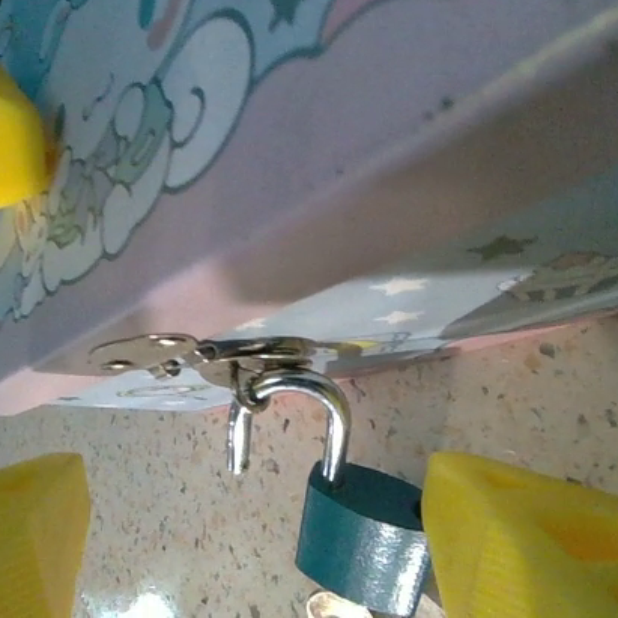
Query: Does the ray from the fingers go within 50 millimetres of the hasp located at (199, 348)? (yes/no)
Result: yes
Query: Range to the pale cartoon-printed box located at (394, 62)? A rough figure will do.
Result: 43 millimetres
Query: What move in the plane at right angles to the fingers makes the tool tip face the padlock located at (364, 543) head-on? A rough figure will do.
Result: right 19 millimetres, then down 16 millimetres
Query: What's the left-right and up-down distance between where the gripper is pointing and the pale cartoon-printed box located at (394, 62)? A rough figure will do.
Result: right 10 millimetres, then up 66 millimetres
